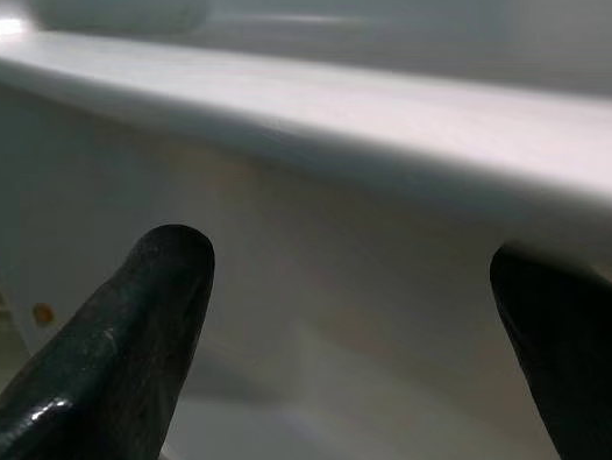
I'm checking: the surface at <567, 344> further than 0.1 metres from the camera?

no

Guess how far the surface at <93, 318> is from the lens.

0.06 metres

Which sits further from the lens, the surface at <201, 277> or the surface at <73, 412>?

the surface at <201, 277>

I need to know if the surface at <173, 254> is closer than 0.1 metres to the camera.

yes

